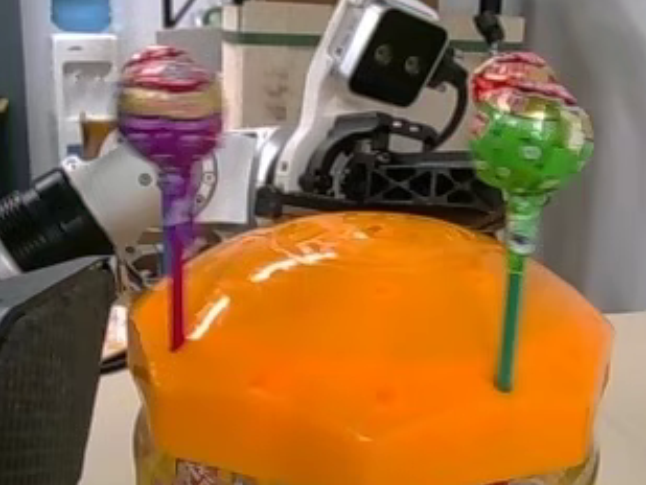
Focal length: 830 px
(1) If you measured straight from pixel [28, 404] to pixel [550, 318] with a ruler, what would you get? No need to be exact.
Solution: roughly 16cm
(2) Could you estimate how far pixel [433, 458] is from the camera? No need to be exact.
Solution: roughly 19cm
(3) In this picture, how far from the camera is pixel [47, 297]? No need to be exact.
Solution: roughly 9cm
(4) Which is at less depth: pixel [287, 475] or pixel [28, 404]?
Solution: pixel [28, 404]
(5) How far does the camera sit from pixel [550, 318]? No need to be exact.
Solution: roughly 22cm
